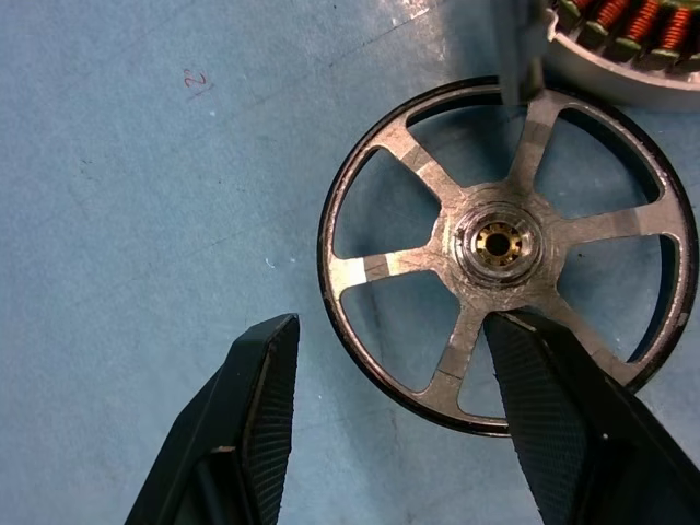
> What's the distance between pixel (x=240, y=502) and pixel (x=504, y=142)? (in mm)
Roughly 106mm
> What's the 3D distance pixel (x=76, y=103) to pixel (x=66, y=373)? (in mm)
Roughly 113mm
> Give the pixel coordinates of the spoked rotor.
(x=499, y=242)
